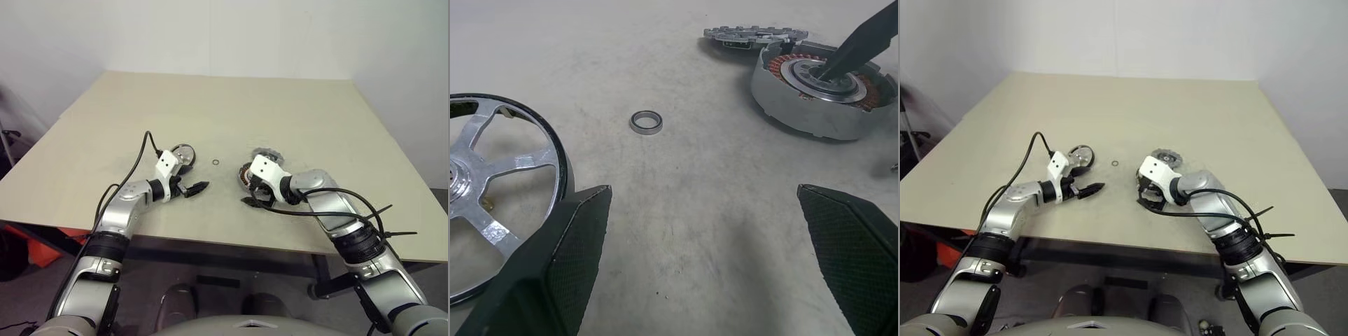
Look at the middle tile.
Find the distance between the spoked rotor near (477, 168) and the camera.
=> About 84 mm.
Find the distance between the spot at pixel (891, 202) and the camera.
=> About 124 mm.
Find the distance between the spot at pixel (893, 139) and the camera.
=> About 160 mm.
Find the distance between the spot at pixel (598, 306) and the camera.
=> About 85 mm.
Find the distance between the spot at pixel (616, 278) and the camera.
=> About 92 mm.
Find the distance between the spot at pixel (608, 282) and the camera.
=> About 91 mm.
